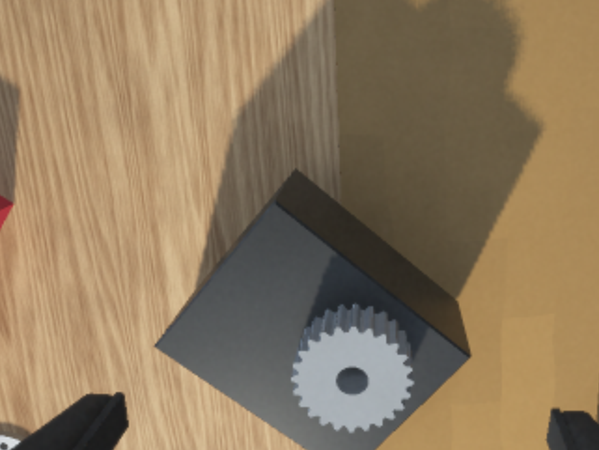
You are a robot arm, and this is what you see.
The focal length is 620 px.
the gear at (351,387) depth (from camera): 192 millimeters
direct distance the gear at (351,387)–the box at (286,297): 35 millimeters
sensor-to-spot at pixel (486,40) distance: 210 millimeters
